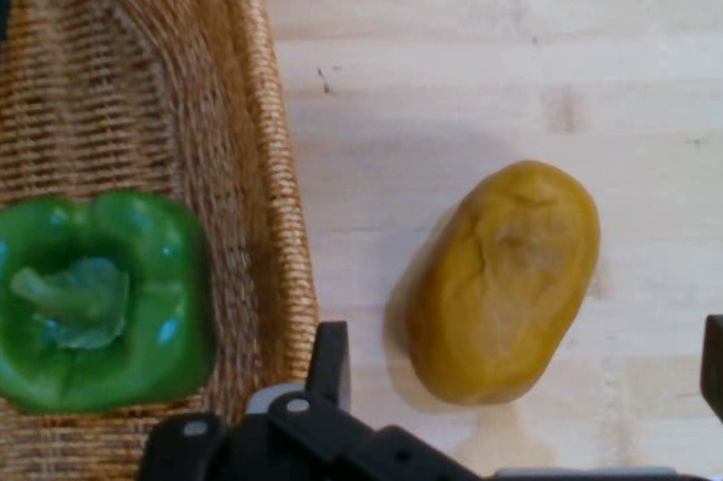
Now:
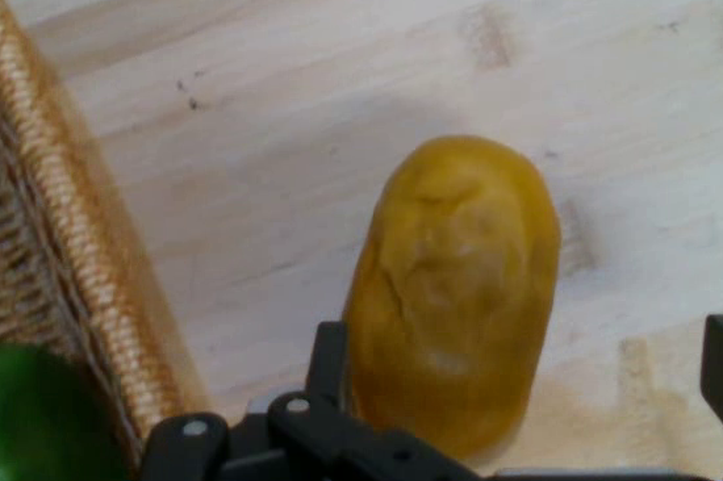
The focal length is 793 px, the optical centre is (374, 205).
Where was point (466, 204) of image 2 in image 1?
[546, 209]
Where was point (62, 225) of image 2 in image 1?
[268, 132]
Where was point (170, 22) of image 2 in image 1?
[325, 23]
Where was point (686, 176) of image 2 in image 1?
[681, 251]
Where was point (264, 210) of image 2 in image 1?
[361, 184]
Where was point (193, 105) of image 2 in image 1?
[326, 90]
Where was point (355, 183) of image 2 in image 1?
[436, 184]
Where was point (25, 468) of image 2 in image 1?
[195, 294]
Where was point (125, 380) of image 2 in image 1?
[288, 252]
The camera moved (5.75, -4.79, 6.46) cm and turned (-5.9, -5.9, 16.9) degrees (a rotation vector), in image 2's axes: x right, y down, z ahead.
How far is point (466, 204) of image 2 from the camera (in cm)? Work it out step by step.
In image 1: (546, 209)
Lens distortion: small
With the camera's turn undone = (546, 209) rotated by (5.9, 5.9, -16.9) degrees = (616, 63)
Shift in x = 616 - 466 = 150 px
Pixels from centre = 616 - 374 = 242 px
Depth = (focal length * move right - pixels from centre * move ahead) / shift = (793 * 5.75 - 242 * 6.46) / 150 = (4559.75 - 1563.32) / 150 = 2996.43 / 150 = 20.0 cm
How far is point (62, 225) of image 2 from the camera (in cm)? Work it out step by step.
In image 1: (268, 132)
Lens distortion: small
With the camera's turn undone = (268, 132) rotated by (5.9, 5.9, -16.9) degrees = (320, 73)
Shift in x = 320 - 62 = 258 px
Pixels from centre = 320 - 374 = -54 px
Depth = (focal length * move right - pixels from centre * move ahead) / shift = (793 * 5.75 - (-54) * 6.46) / 258 = (4559.75 - (-348.84)) / 258 = 4908.59 / 258 = 19.0 cm
